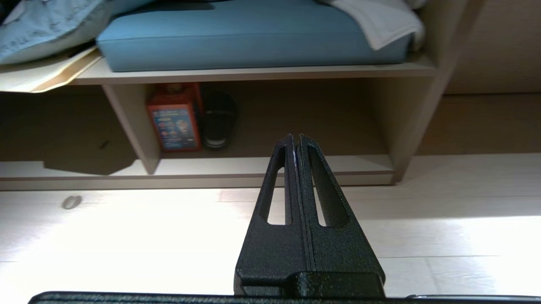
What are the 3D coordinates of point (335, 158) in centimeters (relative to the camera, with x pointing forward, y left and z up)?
(91.0, -21.2, -1.4)

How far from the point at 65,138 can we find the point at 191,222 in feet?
2.03

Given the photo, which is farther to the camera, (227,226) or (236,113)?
(236,113)

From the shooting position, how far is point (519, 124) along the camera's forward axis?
43.49 inches

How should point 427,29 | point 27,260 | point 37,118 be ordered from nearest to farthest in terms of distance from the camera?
1. point 427,29
2. point 27,260
3. point 37,118

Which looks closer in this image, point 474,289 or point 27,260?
point 474,289

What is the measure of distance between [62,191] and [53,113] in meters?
0.41

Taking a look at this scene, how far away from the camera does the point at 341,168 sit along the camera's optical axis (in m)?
0.88

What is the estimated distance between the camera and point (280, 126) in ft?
3.40

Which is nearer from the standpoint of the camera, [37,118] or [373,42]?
[373,42]

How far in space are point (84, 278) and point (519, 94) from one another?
1804mm

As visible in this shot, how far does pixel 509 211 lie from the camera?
2.749ft

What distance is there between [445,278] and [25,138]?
146.8 cm

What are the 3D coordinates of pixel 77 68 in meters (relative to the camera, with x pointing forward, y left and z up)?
(0.653, 0.462, 0.202)

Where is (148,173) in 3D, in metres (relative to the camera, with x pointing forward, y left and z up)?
(0.888, 0.395, -0.064)

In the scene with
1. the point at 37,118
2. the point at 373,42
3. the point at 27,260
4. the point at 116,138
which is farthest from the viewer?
the point at 37,118

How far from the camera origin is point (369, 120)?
103.7cm

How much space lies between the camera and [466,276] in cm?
71.2

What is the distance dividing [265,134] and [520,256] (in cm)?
82.2

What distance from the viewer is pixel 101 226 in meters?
0.84

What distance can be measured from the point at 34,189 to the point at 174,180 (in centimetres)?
49.8

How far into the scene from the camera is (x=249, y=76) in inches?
25.63

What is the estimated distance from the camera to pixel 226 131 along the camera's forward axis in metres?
0.95
